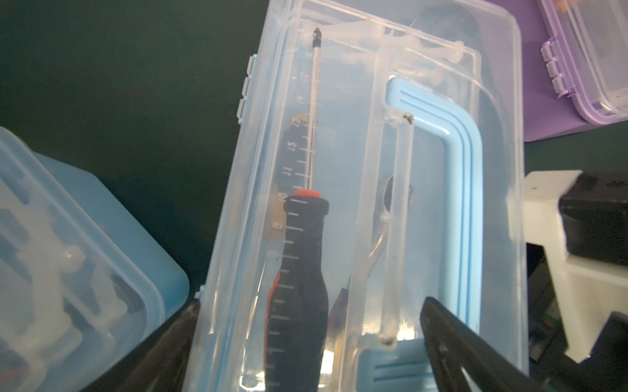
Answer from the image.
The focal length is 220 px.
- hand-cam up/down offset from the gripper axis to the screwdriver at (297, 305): Up by 0.8 cm.
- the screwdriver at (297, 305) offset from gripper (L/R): Left by 0.6 cm.
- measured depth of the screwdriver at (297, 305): 9.1 cm.
